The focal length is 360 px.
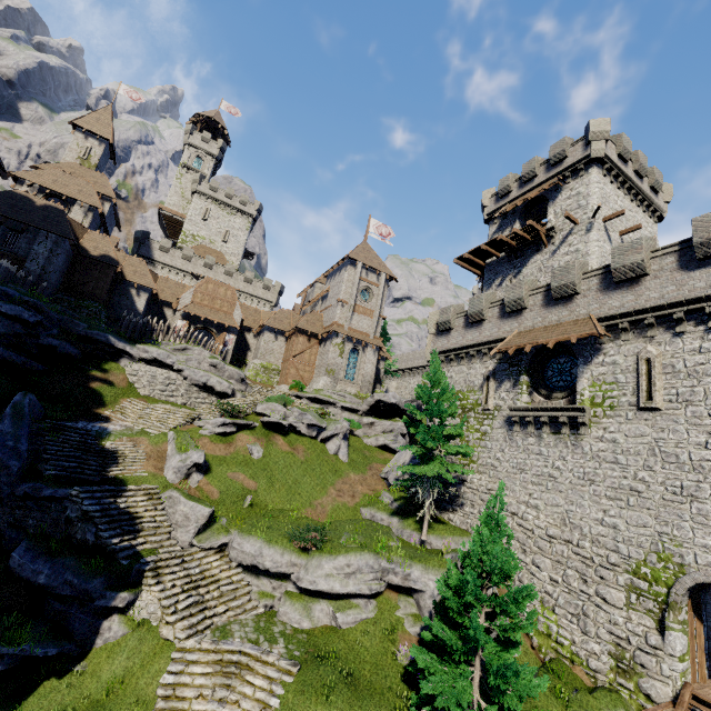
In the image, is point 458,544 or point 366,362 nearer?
point 458,544

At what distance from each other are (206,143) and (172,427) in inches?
2374

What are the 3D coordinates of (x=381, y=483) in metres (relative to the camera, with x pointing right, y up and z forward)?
(1.97, -9.68, 26.81)

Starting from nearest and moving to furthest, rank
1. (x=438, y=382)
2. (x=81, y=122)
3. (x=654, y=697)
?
(x=654, y=697), (x=438, y=382), (x=81, y=122)

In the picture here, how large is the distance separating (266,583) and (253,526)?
2.72 meters

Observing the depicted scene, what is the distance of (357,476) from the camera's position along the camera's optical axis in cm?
2661

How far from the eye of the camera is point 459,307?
87.8 feet

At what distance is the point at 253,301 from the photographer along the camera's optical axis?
2212 inches

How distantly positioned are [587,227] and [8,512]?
36735 mm

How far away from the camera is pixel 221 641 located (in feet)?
41.4

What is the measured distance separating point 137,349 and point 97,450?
10580 millimetres

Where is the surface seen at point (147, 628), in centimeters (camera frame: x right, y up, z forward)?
(-749, -981, 1278)

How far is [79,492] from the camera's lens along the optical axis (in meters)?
14.8

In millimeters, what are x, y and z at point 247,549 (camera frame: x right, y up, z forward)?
(-4932, -8827, 16188)

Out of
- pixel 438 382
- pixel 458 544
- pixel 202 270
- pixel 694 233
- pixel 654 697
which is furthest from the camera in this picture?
pixel 202 270

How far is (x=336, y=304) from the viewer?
40438mm

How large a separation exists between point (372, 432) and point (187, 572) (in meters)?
20.8

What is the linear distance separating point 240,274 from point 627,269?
50089mm

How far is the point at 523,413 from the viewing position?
63.4ft

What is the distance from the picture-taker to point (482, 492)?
66.5ft

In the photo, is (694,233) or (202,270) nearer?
(694,233)

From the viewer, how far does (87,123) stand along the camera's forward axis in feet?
132

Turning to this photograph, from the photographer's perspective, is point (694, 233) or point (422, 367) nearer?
point (694, 233)
